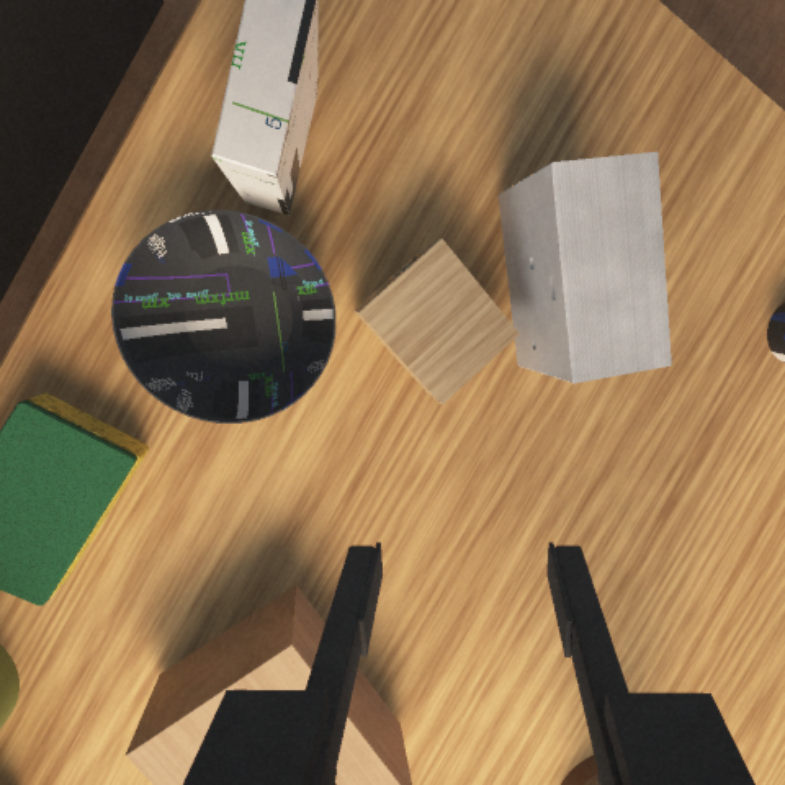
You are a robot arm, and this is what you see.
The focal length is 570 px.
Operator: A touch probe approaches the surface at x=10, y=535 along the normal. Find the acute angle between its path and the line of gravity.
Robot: 0°
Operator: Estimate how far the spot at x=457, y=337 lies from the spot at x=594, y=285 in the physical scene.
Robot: 8 centimetres
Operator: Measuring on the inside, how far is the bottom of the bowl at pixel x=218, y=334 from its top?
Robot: 5 centimetres
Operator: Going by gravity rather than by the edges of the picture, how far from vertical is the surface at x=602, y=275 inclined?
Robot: 90°
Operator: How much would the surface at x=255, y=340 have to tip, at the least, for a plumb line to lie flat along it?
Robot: 90°
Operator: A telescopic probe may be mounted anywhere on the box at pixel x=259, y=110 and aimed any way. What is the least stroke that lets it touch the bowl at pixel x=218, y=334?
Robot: 1 centimetre
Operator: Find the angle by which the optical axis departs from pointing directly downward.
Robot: 11°
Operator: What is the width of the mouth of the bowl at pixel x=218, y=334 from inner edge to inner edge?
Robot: 11 centimetres
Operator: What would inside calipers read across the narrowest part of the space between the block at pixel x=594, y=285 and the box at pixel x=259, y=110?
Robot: 13 centimetres
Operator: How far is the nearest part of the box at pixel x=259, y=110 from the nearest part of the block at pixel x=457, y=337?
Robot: 7 centimetres
